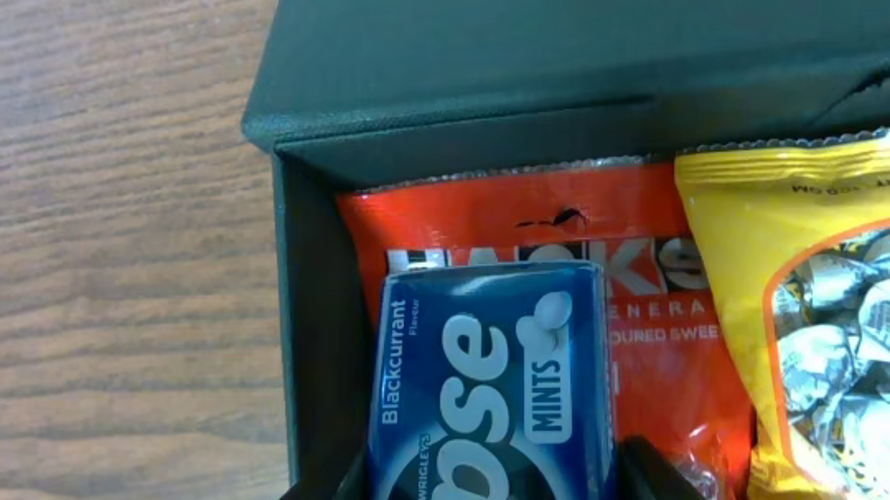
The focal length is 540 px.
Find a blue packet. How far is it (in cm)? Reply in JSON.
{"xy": [490, 434], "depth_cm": 7.6}
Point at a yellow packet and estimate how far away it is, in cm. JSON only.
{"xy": [852, 226], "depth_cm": 11.0}
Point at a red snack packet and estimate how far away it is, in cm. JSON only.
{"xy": [595, 212], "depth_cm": 13.7}
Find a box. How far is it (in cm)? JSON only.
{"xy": [435, 76], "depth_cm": 10.3}
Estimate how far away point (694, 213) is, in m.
0.122
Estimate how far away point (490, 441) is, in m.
0.076
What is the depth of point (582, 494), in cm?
7.2
